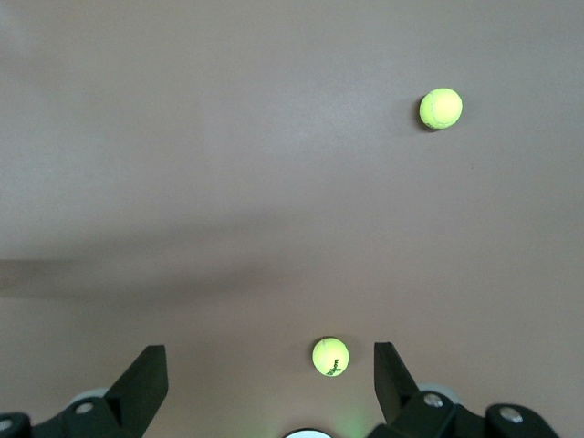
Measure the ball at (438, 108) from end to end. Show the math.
Physical size ≈ 6.5 cm
Endpoints: (420, 108), (462, 108)
Size in pixels = 462 − 420 = 42 px
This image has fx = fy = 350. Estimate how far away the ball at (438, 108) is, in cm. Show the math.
Distance from the camera = focal length × physical size ÷ size in pixels = 350 × 6.5 ÷ 42 = 54.2 cm
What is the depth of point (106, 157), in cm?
62.7
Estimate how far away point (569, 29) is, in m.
0.601
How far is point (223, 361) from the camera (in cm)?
70.2
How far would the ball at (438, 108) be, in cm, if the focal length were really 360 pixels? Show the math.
Distance from the camera = focal length × physical size ÷ size in pixels = 360 × 6.5 ÷ 42 = 55.7 cm
